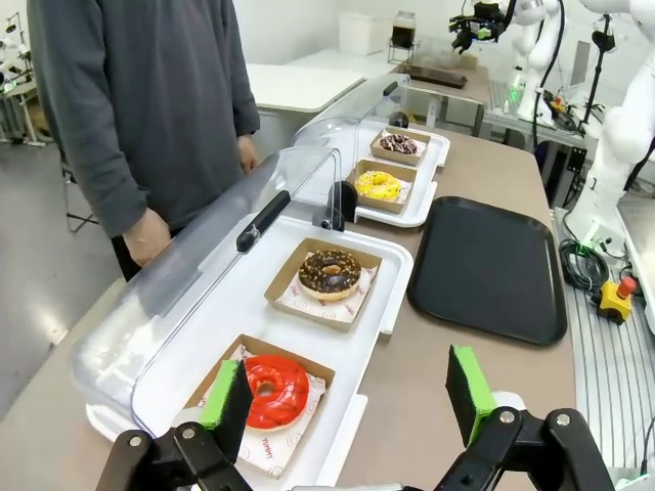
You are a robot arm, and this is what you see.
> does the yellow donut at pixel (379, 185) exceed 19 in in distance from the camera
yes
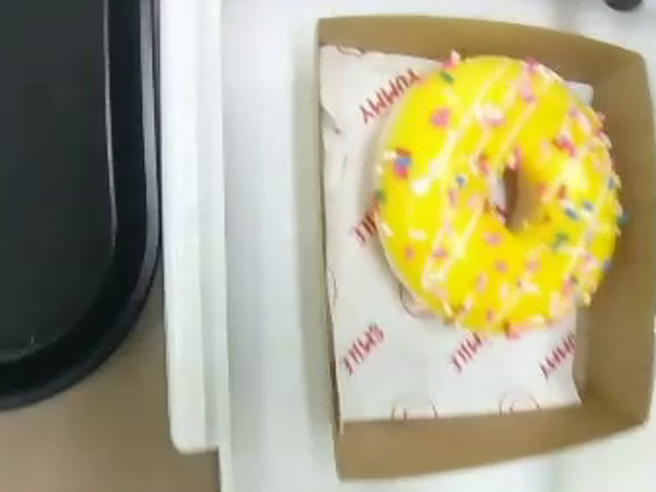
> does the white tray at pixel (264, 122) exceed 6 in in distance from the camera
yes
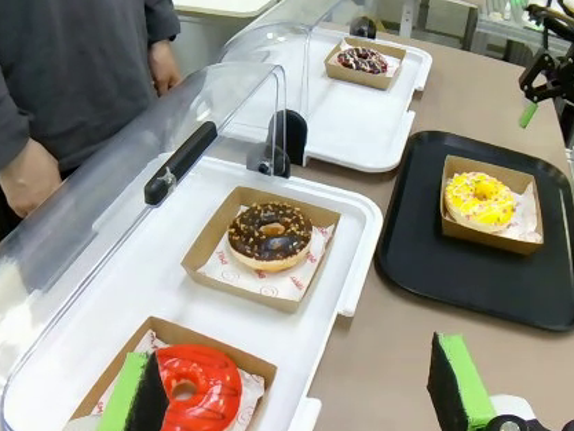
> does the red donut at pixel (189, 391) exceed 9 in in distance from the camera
yes
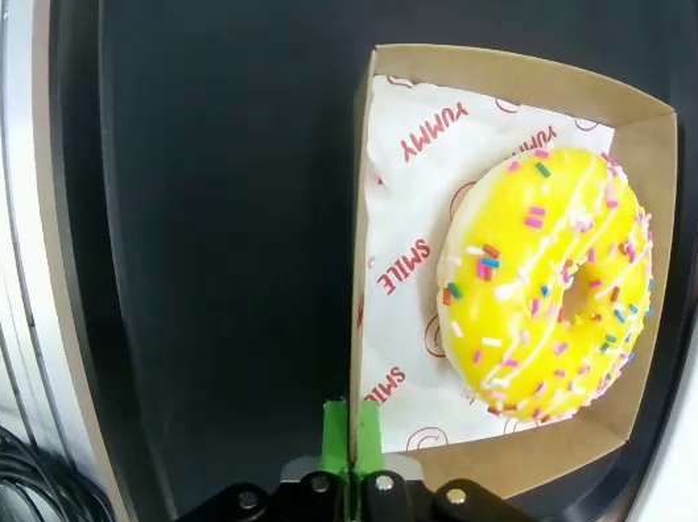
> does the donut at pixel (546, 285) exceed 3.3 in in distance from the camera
yes
